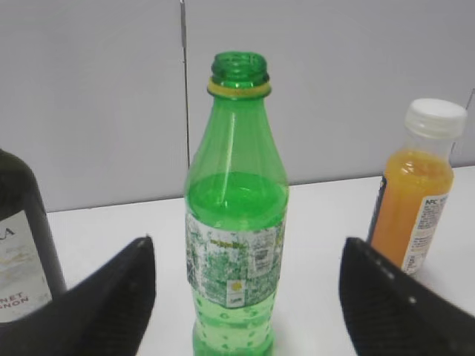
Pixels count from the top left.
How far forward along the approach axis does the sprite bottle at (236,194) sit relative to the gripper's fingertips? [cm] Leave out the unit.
7.8
